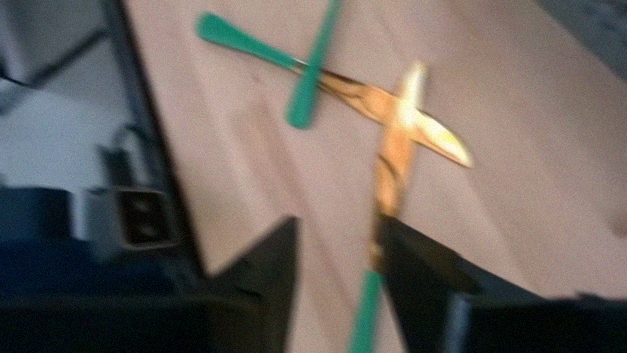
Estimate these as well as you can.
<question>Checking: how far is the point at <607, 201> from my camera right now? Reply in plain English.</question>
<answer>Somewhere near 162 millimetres.</answer>
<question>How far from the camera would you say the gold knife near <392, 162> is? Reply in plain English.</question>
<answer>I'd say 199 millimetres.</answer>
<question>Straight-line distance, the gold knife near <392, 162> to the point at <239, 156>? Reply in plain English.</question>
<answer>~112 millimetres</answer>
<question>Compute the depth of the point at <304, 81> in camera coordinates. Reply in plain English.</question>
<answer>222 millimetres from the camera.</answer>
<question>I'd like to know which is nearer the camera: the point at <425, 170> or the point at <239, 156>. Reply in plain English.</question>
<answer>Looks like the point at <425, 170>.</answer>
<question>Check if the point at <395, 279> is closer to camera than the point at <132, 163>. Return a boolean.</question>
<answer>true</answer>
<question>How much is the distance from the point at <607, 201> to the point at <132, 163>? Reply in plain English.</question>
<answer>About 302 millimetres apart.</answer>
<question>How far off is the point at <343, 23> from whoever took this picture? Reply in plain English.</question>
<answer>It's roughly 223 millimetres from the lens.</answer>
